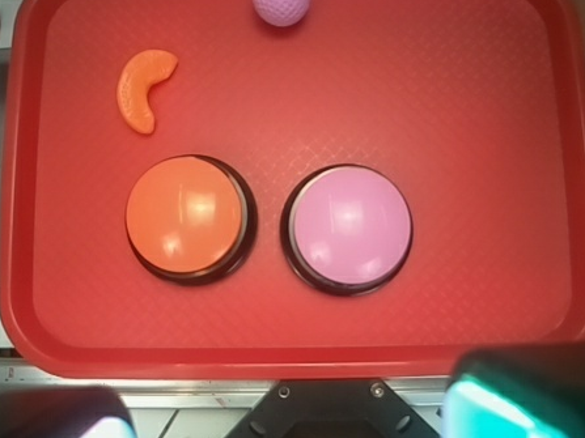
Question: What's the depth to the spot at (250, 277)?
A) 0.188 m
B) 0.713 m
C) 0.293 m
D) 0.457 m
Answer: C)

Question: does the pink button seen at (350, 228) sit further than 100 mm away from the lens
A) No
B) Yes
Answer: B)

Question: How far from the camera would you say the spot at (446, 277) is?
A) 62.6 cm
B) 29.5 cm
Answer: B)

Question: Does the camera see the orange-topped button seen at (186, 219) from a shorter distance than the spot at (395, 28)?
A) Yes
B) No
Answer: A)

